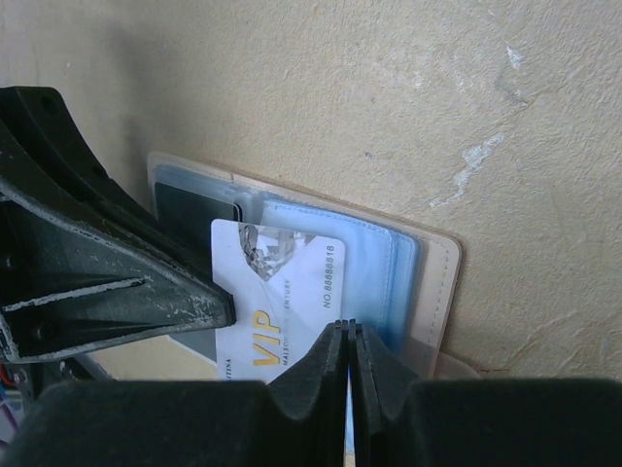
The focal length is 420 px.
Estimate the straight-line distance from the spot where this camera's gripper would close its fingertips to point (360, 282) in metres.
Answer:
0.012

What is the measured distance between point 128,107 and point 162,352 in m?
0.144

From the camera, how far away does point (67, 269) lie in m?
0.173

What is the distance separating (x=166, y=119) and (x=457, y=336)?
0.537 feet

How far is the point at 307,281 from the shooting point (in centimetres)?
16.0

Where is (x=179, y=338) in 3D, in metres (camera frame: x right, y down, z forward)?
(-0.074, 0.059, 0.246)

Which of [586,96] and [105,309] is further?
[105,309]

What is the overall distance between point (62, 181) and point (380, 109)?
129 mm

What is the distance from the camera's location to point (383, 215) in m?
0.144

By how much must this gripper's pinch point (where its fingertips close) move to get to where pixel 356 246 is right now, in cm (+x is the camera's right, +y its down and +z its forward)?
(0.2, -2.4, 0.2)

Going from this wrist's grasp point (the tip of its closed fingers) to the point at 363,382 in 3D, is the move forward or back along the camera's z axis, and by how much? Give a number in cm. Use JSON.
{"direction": "back", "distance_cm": 6.1}

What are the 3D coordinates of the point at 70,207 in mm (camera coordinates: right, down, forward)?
(-86, -9, 162)

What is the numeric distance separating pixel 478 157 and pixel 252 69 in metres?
0.095

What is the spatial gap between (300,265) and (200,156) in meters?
0.077

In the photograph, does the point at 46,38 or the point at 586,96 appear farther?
the point at 46,38

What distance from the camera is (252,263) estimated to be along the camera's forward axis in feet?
0.549

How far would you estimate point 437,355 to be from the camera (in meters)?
0.142

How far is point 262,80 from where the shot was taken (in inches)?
6.48

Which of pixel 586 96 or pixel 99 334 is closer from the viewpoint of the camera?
pixel 586 96

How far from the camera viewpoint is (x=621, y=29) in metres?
0.090

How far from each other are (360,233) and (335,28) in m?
0.069

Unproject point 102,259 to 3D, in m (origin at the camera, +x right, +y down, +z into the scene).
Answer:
(-0.079, 0.010, 0.169)

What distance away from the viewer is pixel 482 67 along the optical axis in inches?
4.42

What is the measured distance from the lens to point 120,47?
0.720ft

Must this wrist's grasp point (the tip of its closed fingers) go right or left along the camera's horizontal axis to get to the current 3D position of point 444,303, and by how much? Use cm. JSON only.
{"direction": "right", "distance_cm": 3.0}

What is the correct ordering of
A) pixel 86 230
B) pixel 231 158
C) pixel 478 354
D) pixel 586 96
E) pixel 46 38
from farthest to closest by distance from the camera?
pixel 46 38, pixel 231 158, pixel 86 230, pixel 478 354, pixel 586 96

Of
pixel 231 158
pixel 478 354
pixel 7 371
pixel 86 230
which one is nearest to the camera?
pixel 478 354
